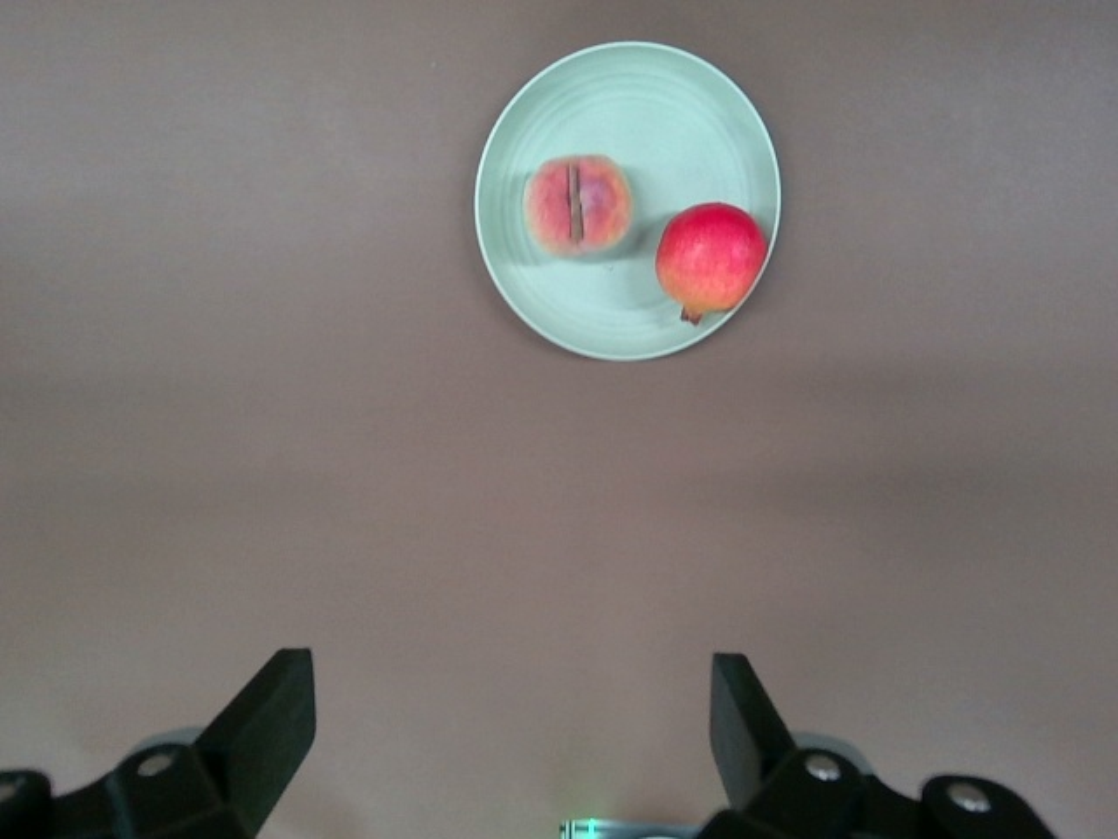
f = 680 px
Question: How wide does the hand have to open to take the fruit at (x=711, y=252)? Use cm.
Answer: I'd put it at 7.7 cm.

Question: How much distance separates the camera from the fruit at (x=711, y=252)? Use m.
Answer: The fruit at (x=711, y=252) sits about 0.461 m away.

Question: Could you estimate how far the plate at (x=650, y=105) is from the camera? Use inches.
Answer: Its depth is about 19.7 in.

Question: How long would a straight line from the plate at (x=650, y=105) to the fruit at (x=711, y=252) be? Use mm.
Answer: About 130 mm apart.

